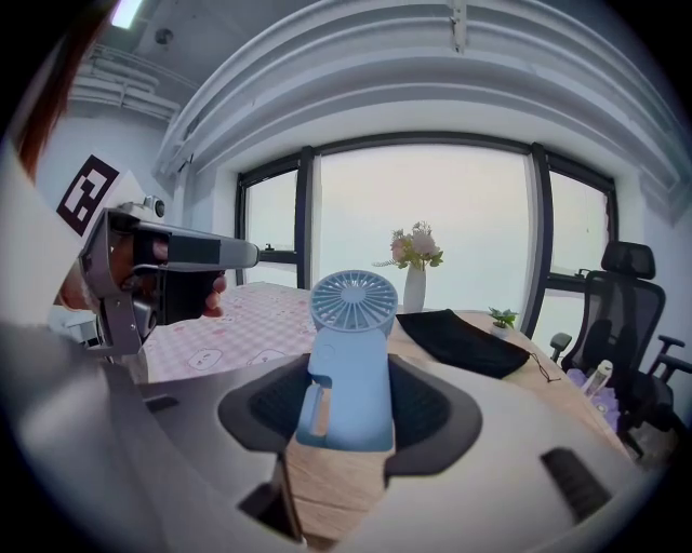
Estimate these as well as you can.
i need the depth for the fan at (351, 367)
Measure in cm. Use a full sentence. Along the camera's viewing axis, the fan at (351, 367) is 9 centimetres out.
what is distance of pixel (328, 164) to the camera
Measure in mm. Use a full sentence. From the lens, pixel (328, 164) is about 1170 millimetres away.
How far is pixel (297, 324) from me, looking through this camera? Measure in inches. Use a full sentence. Measured from the camera, pixel (297, 324) is 20 inches away.
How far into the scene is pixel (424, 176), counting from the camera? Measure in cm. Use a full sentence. The z-distance from the camera to pixel (424, 176) is 94 centimetres.
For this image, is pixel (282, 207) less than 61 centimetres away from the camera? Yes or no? no
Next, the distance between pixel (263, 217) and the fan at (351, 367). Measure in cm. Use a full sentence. The actual distance between pixel (263, 217) and the fan at (351, 367) is close to 176 centimetres.
